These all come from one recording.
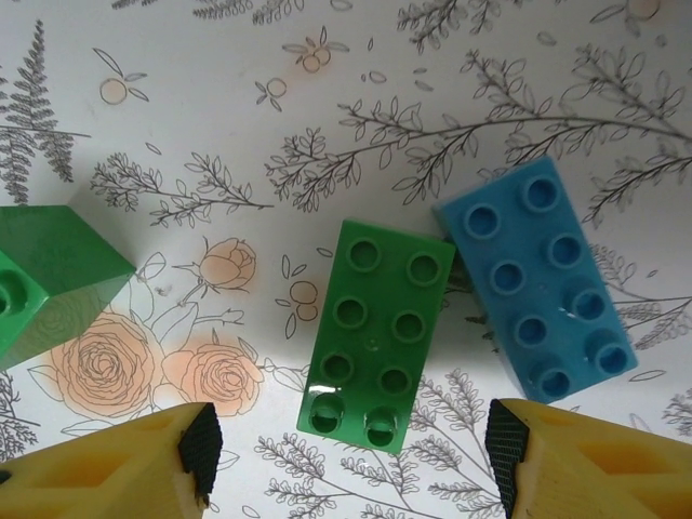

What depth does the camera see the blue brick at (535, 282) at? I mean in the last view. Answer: Its depth is about 11.3 centimetres.
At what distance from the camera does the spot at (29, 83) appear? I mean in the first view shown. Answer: 13.3 centimetres from the camera.
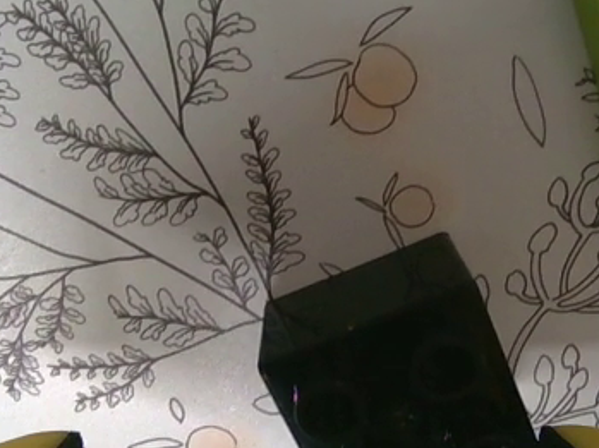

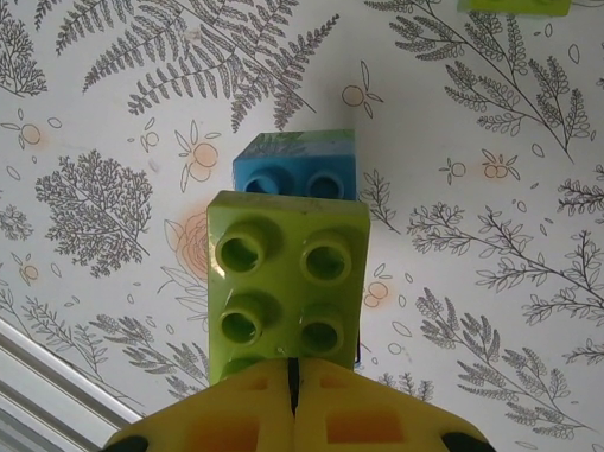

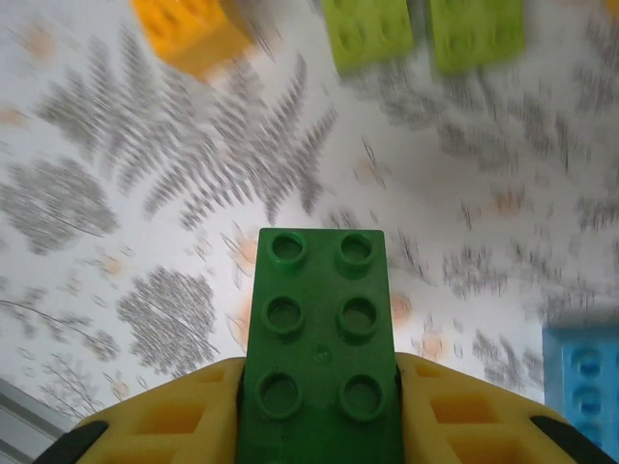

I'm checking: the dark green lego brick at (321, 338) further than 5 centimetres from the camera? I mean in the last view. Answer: yep
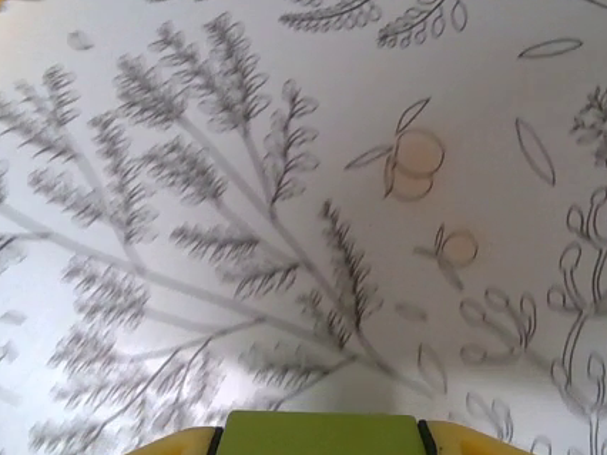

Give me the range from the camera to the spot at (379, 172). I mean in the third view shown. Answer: The depth is 19.3 centimetres.
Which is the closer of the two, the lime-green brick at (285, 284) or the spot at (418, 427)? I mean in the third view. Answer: It's the spot at (418, 427).
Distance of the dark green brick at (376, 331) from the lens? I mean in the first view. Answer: I'd say 11.5 centimetres.
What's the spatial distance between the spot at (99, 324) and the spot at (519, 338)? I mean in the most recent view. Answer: Around 8.8 centimetres.
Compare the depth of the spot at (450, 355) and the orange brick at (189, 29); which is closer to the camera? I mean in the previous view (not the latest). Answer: Closer: the orange brick at (189, 29)
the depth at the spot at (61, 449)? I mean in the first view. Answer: Its depth is about 7.0 centimetres.
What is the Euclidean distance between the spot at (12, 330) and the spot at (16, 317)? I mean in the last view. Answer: Somewhere around 0.3 centimetres.
